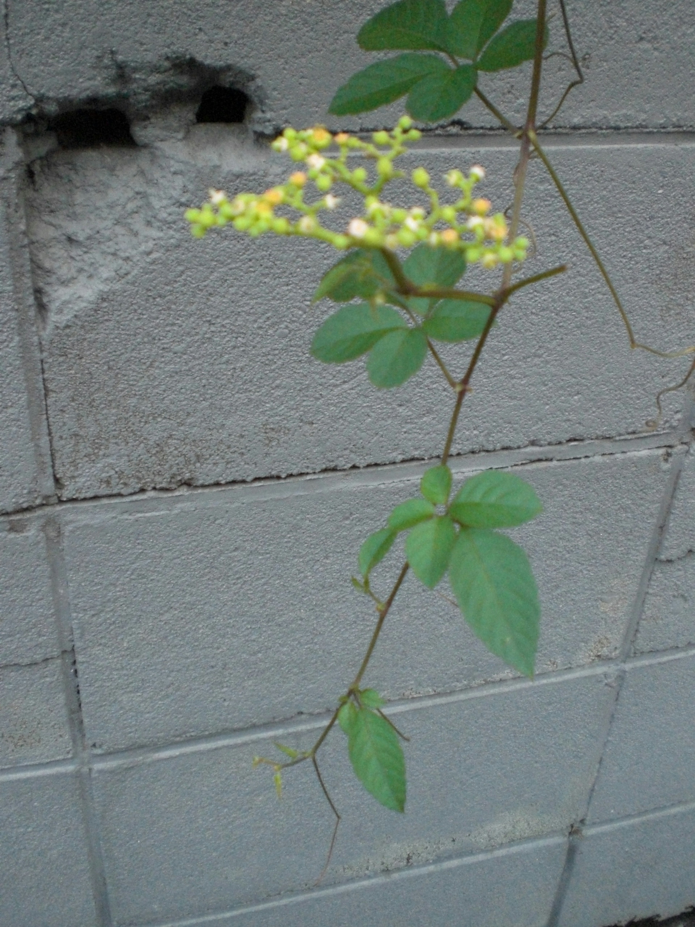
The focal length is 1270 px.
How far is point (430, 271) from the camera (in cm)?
56.9
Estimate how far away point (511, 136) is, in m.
0.779
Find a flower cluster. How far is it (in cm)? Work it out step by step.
Position in the image: (377, 213)
Edges: (210, 191), (527, 241)
Size in pixels = sqrt((527 - 210)**2 + (241 - 191)**2) = 321 px
True size ~ 11.9 cm
Depth = focal length * true size / size in pixels = 1270 * 11.9 / 321 = 47.1 cm
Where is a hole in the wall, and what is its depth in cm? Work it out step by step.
Position in the image: (93, 129)
Edges: (51, 128), (130, 129)
Size in pixels = sqrt((130 - 51)**2 + (129 - 128)**2) = 79 px
True size ~ 4.7 cm
Depth = focal length * true size / size in pixels = 1270 * 4.7 / 79 = 75.6 cm
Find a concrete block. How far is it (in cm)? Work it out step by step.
Position in the image: (300, 611)
Edges: (78, 634), (648, 541)
Size in pixels = sqrt((648 - 78)**2 + (634 - 541)**2) = 578 px
True size ~ 41.7 cm
Depth = focal length * true size / size in pixels = 1270 * 41.7 / 578 = 91.6 cm
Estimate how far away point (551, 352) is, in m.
0.866
